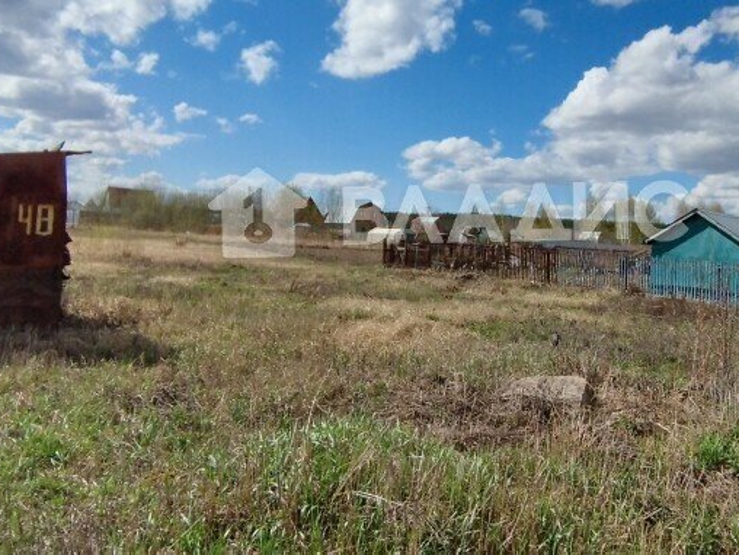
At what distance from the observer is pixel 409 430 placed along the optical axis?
4.47 metres

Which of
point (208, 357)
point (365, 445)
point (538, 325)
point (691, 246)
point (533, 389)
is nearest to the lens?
point (365, 445)

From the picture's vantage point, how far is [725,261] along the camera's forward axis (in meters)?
18.2

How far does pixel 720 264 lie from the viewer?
55.6 ft

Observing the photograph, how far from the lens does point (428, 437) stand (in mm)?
4270

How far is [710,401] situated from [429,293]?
1224 cm

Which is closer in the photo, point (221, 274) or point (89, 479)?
point (89, 479)

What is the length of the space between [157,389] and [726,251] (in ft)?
56.2

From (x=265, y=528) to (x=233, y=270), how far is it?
19917mm

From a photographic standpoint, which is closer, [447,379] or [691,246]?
[447,379]

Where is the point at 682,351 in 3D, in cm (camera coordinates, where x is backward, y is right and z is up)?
(-807, 382, -90)

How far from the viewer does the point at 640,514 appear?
3222 mm

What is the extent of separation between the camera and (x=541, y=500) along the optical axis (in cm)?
316

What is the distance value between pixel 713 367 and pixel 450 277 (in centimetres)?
1691

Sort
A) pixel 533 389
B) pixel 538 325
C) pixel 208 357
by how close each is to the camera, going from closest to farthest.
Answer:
pixel 533 389, pixel 208 357, pixel 538 325

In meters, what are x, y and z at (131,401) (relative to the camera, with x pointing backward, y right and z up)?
(-5.38, -1.73, -0.92)

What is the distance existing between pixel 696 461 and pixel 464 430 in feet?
4.88

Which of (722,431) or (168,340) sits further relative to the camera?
(168,340)

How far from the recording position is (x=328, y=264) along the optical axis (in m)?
28.8

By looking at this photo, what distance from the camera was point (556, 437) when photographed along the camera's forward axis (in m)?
4.34

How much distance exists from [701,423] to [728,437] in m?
0.37

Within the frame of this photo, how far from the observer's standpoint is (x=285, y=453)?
11.7ft

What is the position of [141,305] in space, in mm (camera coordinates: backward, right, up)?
(-11128, -3433, -423)
